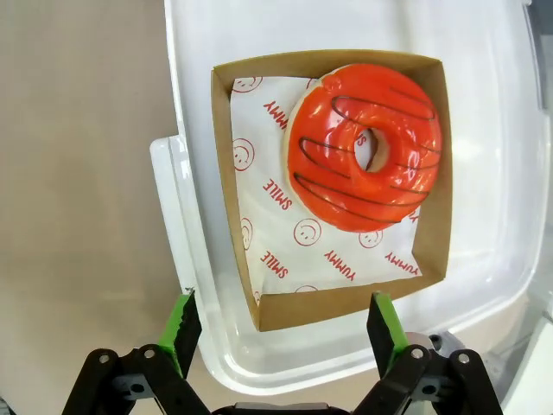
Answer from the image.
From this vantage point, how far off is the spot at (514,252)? I'd say 24.1 centimetres.
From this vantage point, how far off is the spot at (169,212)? I'd say 15.4 centimetres.
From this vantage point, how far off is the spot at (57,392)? I'd say 20.0 centimetres.
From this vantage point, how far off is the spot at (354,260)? I'd say 20.5 centimetres.
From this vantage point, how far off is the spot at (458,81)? I'd say 18.8 centimetres.
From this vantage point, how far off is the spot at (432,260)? I'd say 19.6 centimetres.
